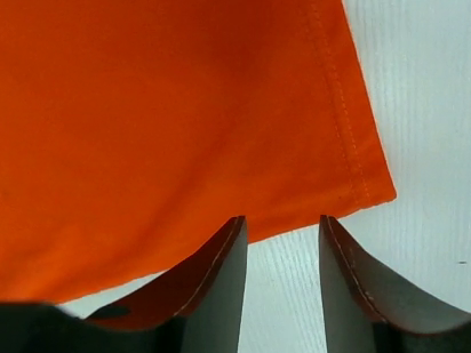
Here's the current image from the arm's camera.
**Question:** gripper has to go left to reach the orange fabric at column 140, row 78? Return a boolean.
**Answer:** True

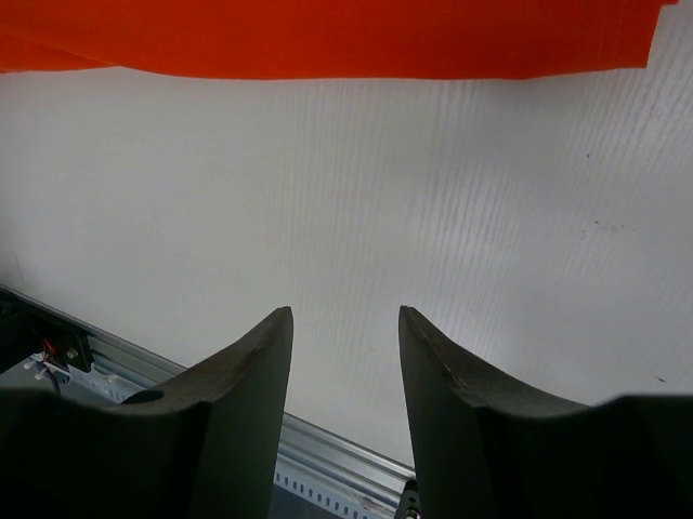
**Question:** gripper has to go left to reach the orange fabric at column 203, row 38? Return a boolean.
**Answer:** True

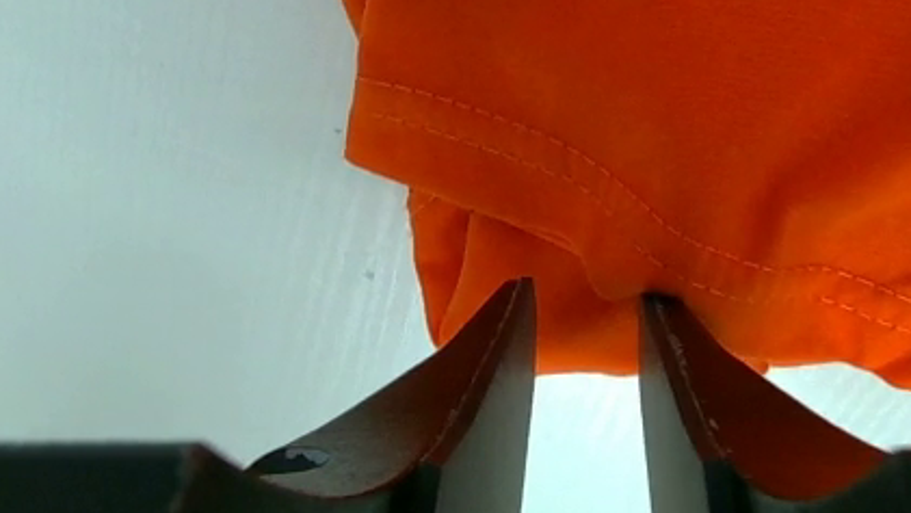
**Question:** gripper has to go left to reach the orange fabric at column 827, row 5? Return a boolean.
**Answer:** False

